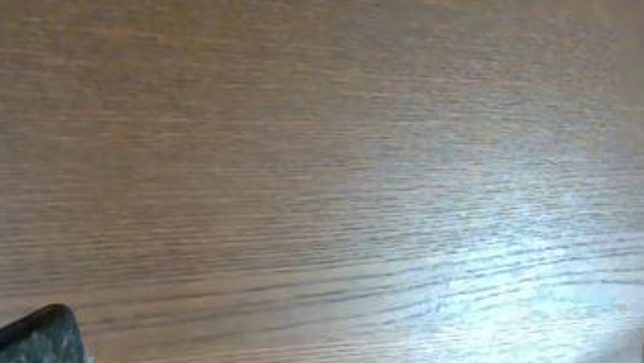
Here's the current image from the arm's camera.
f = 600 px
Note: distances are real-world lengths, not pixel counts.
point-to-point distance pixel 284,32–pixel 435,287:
5 in
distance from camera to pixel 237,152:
9 in
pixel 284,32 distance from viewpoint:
8 in
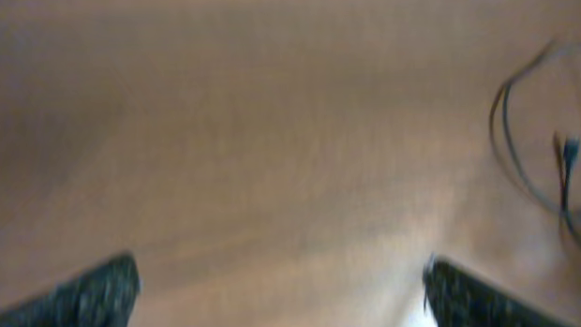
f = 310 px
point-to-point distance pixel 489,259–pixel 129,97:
15 in
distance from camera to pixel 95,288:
3 in
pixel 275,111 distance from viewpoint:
12 in
